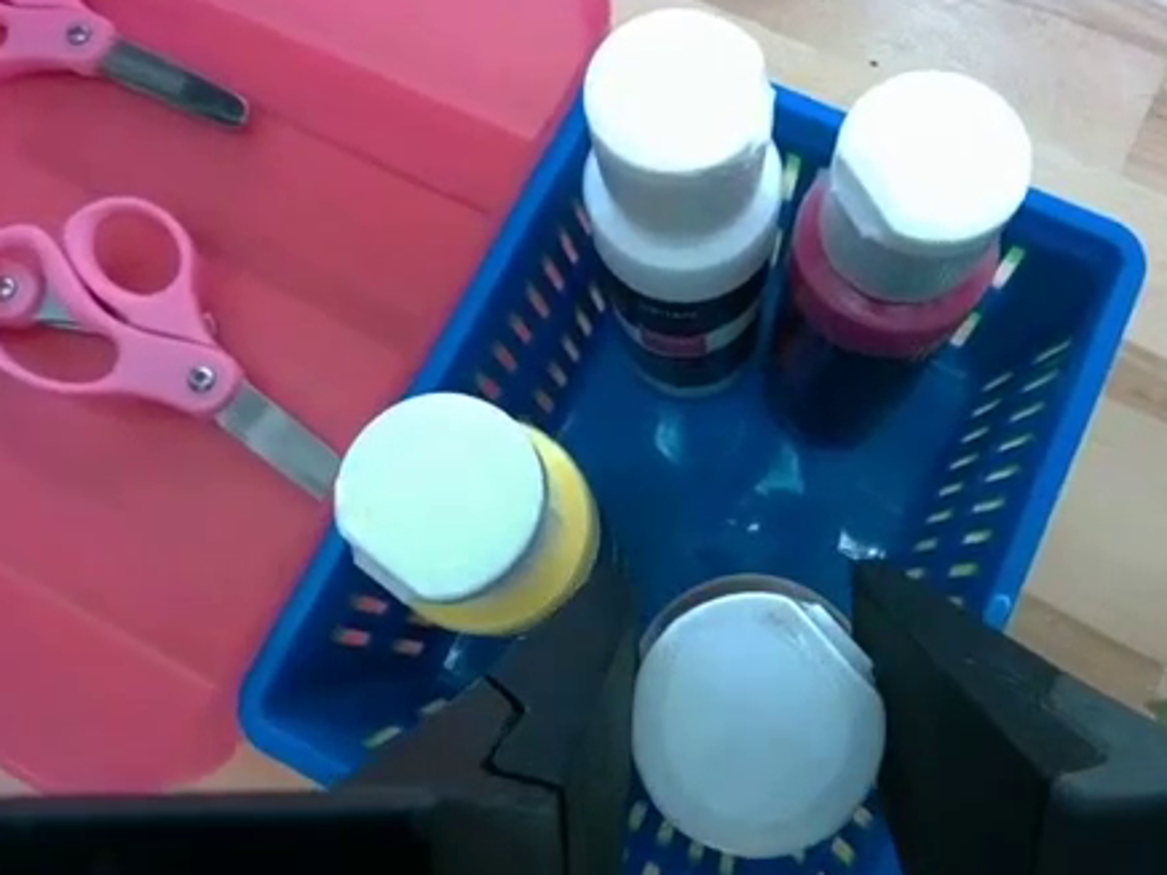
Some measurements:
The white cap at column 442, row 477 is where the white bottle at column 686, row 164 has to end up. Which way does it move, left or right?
Left
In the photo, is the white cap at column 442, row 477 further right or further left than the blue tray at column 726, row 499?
Left
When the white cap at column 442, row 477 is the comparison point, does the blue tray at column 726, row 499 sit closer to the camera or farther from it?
Farther
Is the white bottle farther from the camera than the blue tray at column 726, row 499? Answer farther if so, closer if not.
Closer
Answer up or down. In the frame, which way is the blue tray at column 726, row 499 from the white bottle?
Down
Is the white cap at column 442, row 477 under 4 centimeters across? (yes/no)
Yes
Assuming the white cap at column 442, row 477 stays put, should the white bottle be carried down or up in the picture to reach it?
Down
